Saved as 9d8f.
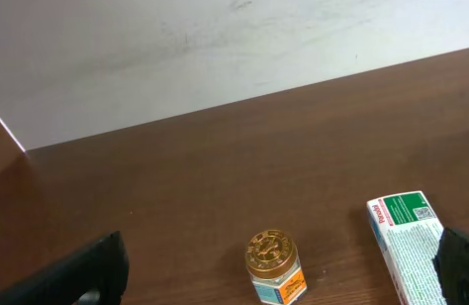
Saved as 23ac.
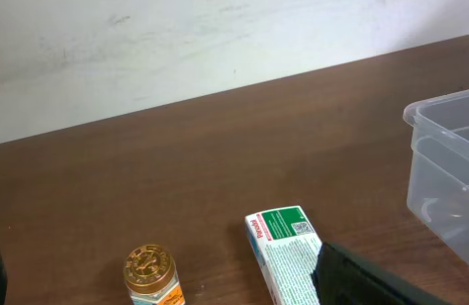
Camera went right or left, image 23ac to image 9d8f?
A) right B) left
B

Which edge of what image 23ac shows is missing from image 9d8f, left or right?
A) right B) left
A

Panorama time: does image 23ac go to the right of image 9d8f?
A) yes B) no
A

